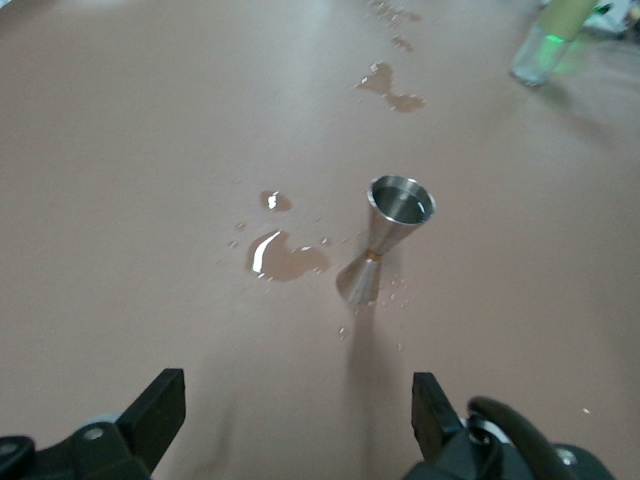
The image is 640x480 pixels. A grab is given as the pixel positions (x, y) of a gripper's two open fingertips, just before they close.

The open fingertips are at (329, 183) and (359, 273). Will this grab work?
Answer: No

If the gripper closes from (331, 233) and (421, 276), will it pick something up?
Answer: No

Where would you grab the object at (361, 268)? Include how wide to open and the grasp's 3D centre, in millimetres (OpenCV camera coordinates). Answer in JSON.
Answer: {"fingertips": [[349, 201], [432, 242]], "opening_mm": 70, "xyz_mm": [52, -18, 297]}

